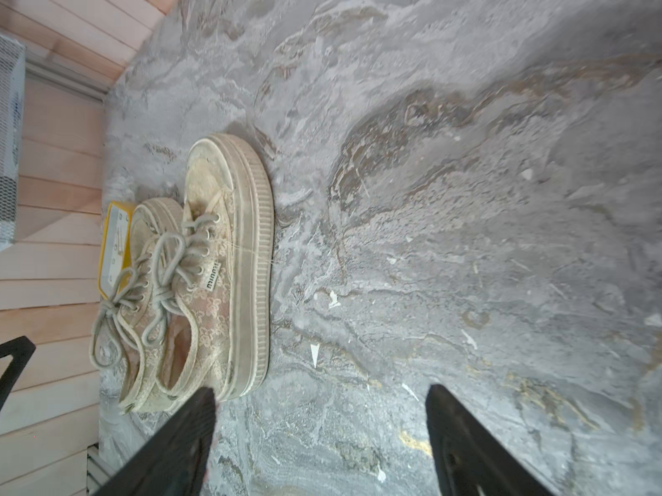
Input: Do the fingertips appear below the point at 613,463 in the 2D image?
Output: No.
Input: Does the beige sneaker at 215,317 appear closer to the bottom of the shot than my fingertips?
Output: No.
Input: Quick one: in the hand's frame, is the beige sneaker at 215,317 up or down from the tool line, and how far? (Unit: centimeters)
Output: The gripper should go 7.5 cm down.
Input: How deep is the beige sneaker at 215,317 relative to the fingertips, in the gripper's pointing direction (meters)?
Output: That'd be 0.129 m.
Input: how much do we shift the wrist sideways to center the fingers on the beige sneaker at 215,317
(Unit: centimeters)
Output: Roughly 9.6 cm to the left.
